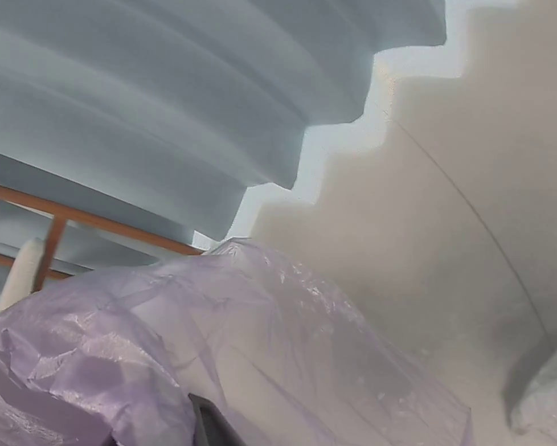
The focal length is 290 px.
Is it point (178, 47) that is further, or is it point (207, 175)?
point (207, 175)

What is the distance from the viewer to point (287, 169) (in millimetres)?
587

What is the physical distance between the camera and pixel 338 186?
564 mm

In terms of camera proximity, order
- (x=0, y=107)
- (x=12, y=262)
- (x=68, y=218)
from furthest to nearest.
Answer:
(x=12, y=262), (x=68, y=218), (x=0, y=107)

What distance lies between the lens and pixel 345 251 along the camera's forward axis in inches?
19.83

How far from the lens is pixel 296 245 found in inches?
22.84

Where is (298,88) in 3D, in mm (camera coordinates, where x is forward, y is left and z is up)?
(513, -44, 231)

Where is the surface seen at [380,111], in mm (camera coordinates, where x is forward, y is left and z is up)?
(557, -195, 204)

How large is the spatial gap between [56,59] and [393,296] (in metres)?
0.575

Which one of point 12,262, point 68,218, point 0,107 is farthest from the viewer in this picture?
point 12,262

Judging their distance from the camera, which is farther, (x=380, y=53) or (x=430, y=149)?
(x=380, y=53)

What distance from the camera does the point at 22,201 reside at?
1.426ft

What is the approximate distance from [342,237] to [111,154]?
0.444 meters

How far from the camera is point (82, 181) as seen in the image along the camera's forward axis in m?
0.462

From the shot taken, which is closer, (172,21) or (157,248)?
(172,21)

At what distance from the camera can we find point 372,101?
0.573 meters

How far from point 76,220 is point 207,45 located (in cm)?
42.6

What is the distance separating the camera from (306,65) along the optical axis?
0.444 metres

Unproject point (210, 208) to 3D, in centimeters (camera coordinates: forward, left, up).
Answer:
(65.4, 14.9, 3.5)

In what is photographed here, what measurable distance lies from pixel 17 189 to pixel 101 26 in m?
0.366

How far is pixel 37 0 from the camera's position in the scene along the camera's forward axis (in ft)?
0.886

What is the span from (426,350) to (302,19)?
480 millimetres

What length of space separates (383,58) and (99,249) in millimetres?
808
